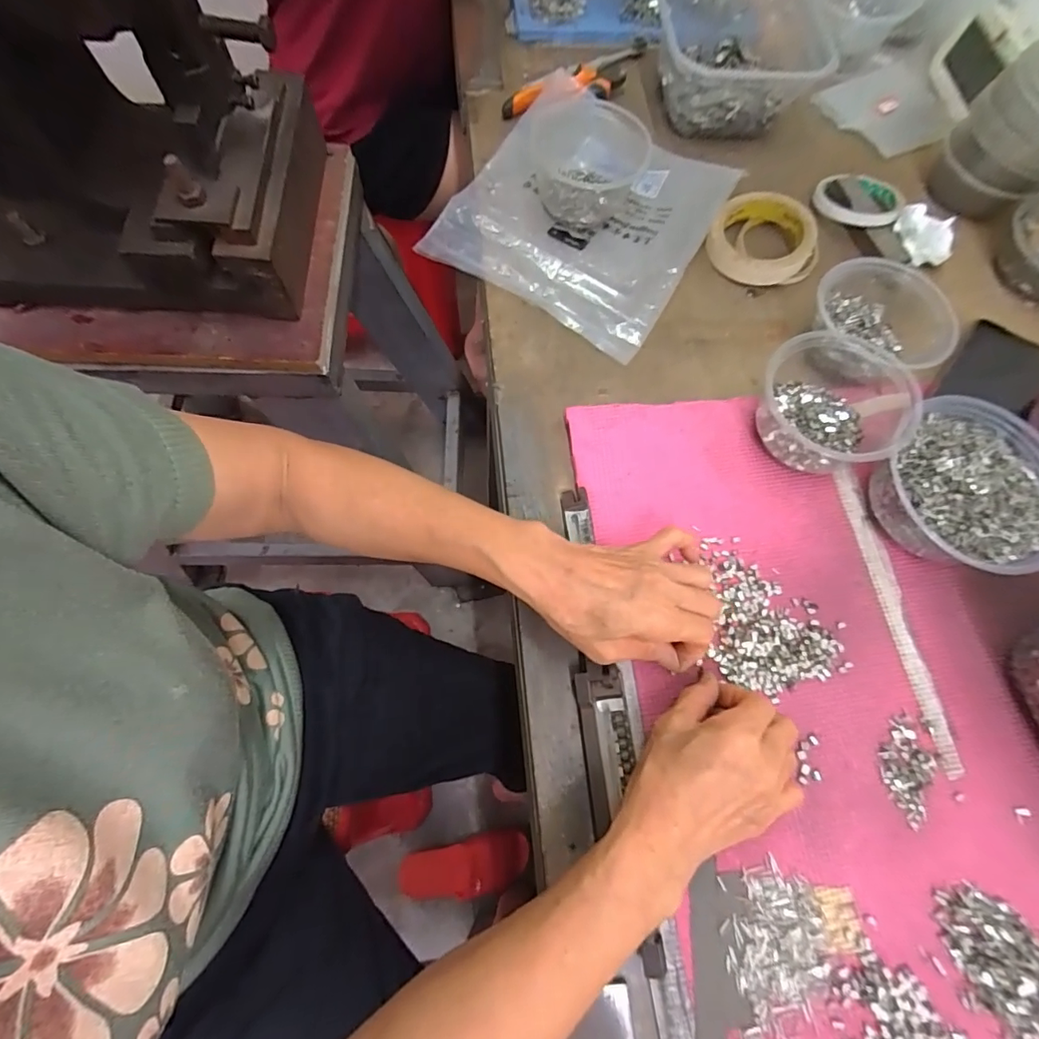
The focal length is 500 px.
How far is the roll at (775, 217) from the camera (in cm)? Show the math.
Opposite edges: (705, 240), (817, 240)
True size: about 11.3 cm
Size in pixels = 817 - 705 = 112 px
Depth = focal length * true size / size in pixels = 500 * 11.3 / 112 = 50.4 cm
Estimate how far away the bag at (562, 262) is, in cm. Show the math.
Opposite edges: (455, 195), (664, 310)
True size: about 23.7 cm
Size in pixels = sqrt((664 - 455)^2 + (310 - 195)^2) = 239 px
Depth = focal length * true size / size in pixels = 500 * 23.7 / 239 = 49.6 cm
